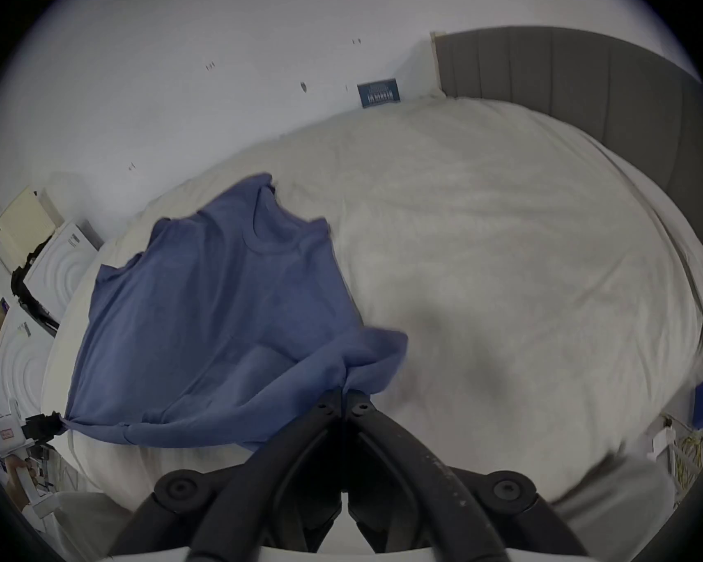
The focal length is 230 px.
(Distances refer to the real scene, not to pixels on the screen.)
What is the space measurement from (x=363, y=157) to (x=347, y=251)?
9.47 inches

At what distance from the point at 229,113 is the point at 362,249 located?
1.04 meters

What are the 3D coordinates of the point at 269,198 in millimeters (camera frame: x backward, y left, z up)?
(-323, 123, 124)

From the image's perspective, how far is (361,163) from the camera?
1.195 feet

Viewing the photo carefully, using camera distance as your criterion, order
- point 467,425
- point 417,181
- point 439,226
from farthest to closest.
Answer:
point 417,181
point 439,226
point 467,425

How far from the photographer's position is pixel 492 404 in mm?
122

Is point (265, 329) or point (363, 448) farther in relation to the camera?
point (265, 329)

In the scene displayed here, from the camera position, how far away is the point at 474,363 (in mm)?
143

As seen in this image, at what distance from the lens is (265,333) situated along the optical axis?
19.6 cm

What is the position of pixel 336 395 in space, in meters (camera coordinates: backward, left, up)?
(-0.097, 0.007, -0.052)

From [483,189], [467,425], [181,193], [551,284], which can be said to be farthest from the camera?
[181,193]

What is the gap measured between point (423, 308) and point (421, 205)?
0.14 m

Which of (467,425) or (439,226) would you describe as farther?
(439,226)

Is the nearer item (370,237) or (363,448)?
(363,448)

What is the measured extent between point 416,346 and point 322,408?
0.10 metres

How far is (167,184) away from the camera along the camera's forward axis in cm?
89.4

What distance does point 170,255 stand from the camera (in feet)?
1.00

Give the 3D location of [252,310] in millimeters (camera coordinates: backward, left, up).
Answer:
(-216, 98, -29)

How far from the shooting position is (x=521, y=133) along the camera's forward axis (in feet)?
1.05

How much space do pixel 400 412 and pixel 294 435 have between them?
0.09m

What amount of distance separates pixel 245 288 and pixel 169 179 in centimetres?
116.5

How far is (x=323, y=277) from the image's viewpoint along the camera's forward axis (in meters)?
0.22

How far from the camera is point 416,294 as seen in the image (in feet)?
0.62
